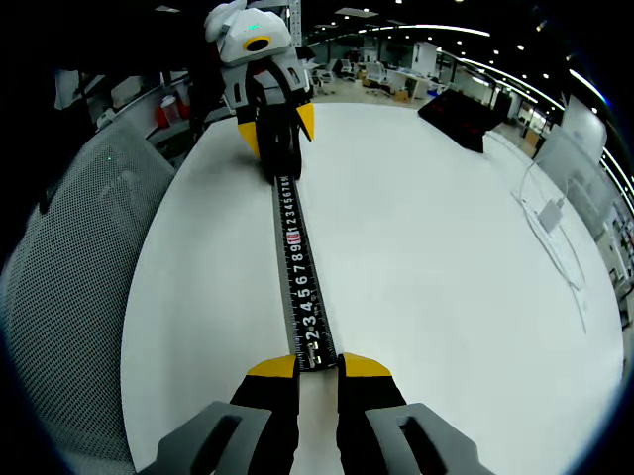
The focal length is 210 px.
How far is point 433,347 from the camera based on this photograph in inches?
5.07

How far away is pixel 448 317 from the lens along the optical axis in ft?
0.465

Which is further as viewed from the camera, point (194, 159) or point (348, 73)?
point (348, 73)

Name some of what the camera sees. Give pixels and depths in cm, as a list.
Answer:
- blade (300,288): 14.6 cm

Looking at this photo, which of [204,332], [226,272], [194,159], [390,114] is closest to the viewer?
[204,332]

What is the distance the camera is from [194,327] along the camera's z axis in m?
0.137

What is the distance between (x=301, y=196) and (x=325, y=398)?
0.190m

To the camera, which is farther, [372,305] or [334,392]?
[372,305]

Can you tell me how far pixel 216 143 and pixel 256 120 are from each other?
0.173m

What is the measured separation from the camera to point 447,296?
0.499 ft

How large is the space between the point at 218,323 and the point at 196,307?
26mm

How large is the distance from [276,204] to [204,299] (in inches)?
4.48

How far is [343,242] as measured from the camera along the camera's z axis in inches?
7.26

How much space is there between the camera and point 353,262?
6.78 inches

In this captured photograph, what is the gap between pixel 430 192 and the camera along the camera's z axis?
23.1cm

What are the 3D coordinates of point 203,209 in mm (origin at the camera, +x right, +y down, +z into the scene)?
(-133, -50, 214)

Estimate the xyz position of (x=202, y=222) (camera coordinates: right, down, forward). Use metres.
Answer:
(-0.126, -0.033, 0.202)

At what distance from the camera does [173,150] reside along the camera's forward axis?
3.323 ft
